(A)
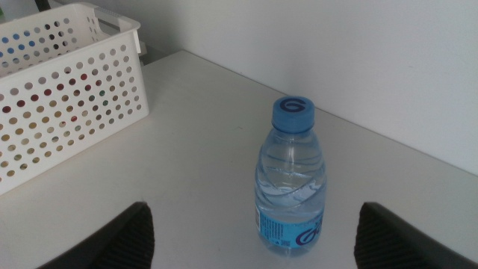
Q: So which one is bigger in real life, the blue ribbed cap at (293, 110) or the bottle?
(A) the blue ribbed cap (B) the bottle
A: (B) the bottle
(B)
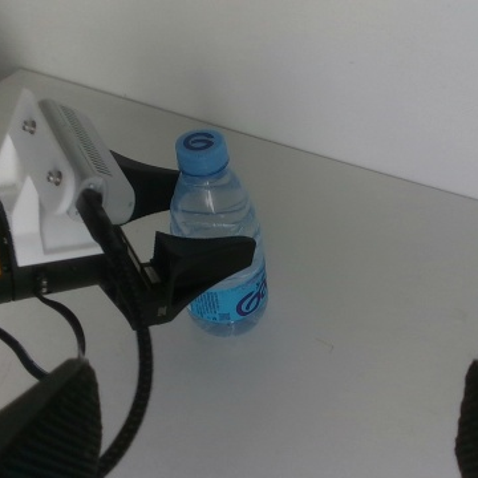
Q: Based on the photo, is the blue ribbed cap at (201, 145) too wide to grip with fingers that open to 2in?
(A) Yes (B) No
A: (B) No
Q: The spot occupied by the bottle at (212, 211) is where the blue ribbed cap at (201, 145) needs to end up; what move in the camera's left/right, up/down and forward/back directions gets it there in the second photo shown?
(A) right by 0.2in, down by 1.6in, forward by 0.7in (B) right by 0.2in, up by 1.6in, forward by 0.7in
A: (A) right by 0.2in, down by 1.6in, forward by 0.7in
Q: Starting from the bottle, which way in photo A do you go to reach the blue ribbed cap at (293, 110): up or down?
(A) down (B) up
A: (B) up
